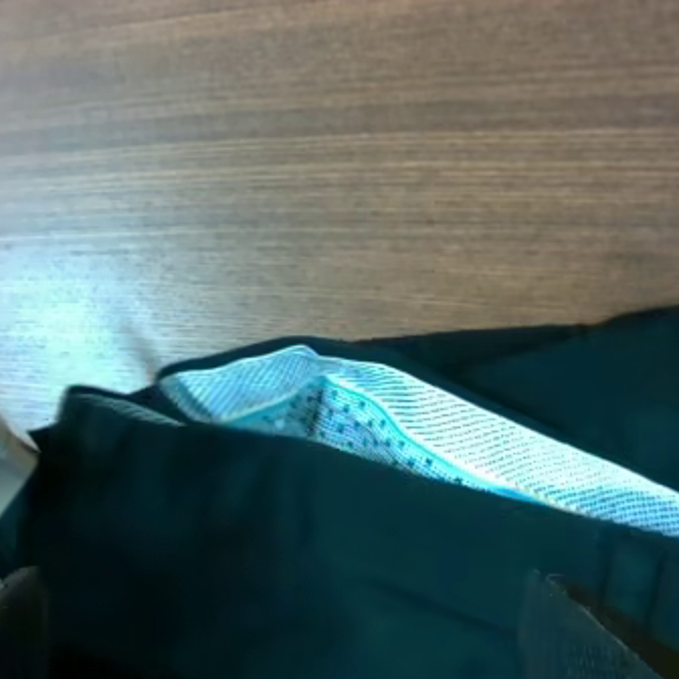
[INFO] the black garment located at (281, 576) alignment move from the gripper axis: 8 millimeters left, 102 millimeters down
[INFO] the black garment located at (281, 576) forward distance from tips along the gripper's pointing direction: 116 millimeters
